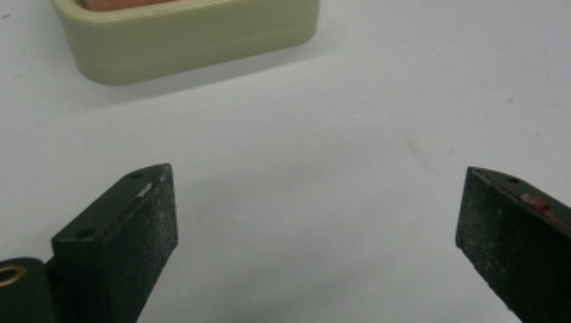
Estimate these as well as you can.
**Depth reading at the dish located at (194, 41) in m? Number only.**
0.164

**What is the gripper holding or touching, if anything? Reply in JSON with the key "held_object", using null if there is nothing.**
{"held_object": null}

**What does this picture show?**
Two dark gripper fingers are spread apart over a plain pale surface, with part of a light green container with rounded corners at the top edge.

**The spot at pixel (316, 116) is it farther from camera than the spot at pixel (468, 286)?**
Yes

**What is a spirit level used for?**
A spirit level is used to check whether a surface is perfectly horizontal or vertical.

**how far is it the spot at pixel (146, 36) to the dish located at (194, 41)
Give it in m. Number only.**
0.021

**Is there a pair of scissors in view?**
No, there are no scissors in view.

